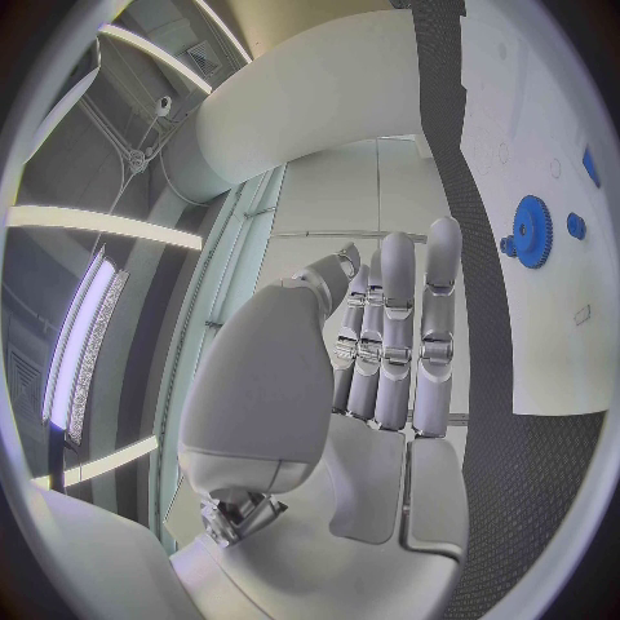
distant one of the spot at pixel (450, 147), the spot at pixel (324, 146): the spot at pixel (324, 146)
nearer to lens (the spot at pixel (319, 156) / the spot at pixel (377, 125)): the spot at pixel (377, 125)
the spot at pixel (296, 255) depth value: 1.226 m
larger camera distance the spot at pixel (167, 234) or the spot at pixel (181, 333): the spot at pixel (181, 333)
